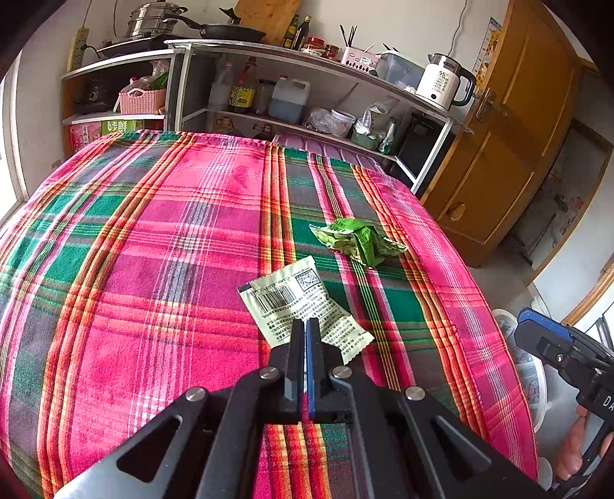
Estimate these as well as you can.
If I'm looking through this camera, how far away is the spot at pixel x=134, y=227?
16.0 cm
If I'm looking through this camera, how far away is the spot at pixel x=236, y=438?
4.6 cm
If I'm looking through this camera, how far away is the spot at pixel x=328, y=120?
93.0 cm
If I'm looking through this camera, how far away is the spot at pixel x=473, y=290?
24.0 cm
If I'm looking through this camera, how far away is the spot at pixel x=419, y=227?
30.2 cm
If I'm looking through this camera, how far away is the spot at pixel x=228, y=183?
23.7 cm
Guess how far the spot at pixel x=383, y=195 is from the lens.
33.0 cm
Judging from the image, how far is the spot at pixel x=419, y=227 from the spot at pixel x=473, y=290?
11.7 cm
